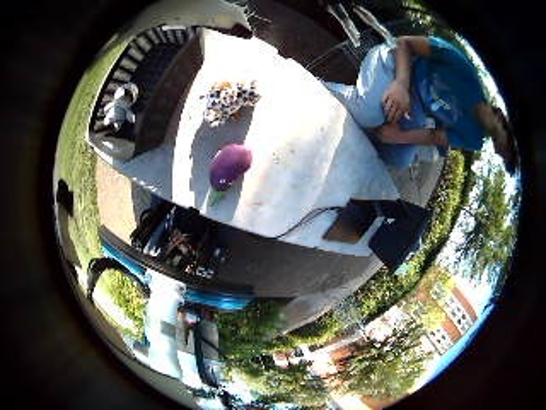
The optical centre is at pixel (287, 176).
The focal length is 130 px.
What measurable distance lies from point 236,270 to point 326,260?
3.938ft

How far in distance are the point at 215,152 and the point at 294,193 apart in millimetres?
293

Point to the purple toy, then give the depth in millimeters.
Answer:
(231,164), 284 millimeters

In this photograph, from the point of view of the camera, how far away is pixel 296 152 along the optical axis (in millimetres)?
407

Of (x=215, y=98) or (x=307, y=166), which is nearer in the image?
(x=215, y=98)

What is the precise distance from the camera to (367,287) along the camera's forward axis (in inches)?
115.72

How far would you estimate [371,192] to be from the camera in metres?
0.608

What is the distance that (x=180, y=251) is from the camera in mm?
431

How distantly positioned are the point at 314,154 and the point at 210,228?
1.720ft

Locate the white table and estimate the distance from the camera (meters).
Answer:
(316,163), 0.444 meters

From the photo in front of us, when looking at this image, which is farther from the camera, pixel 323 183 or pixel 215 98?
pixel 323 183

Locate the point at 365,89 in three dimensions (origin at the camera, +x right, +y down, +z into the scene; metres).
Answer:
(0.299, -0.366, 0.342)

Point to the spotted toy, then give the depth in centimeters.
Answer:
(227,98), 23.1 centimeters

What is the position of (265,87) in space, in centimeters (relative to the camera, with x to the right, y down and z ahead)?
(-5.6, -29.0, 30.6)

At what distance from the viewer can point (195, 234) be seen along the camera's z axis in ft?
1.769

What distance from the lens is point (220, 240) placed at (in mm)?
679

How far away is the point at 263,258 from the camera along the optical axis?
124.4 centimetres

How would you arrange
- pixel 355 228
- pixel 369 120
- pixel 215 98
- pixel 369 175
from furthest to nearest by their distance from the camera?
pixel 355 228 → pixel 369 175 → pixel 369 120 → pixel 215 98

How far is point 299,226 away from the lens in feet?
1.782

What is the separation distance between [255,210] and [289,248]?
101.7cm
